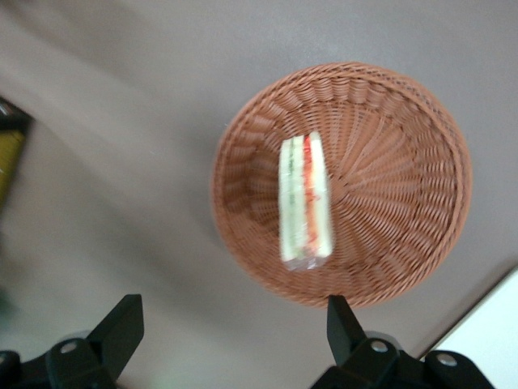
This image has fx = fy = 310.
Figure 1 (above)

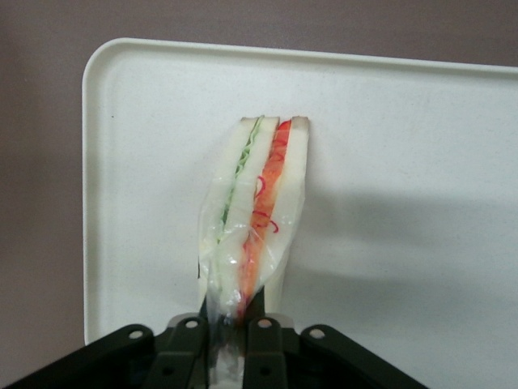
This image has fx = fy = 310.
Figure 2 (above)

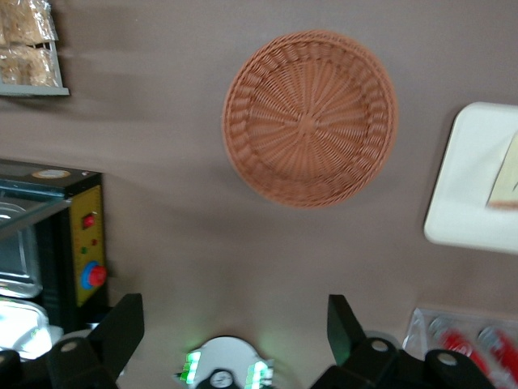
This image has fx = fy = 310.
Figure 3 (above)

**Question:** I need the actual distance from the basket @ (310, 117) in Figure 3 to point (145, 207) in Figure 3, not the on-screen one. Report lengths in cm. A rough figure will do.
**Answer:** 38cm

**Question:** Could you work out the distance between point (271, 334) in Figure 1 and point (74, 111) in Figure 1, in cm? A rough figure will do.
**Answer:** 44cm

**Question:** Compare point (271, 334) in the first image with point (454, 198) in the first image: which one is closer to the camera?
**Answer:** Point (454, 198) in the first image

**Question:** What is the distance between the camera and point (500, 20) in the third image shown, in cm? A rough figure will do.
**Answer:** 51cm

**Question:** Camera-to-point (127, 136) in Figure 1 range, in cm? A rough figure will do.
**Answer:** 43cm

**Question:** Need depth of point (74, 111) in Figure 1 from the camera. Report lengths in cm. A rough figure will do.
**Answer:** 43cm

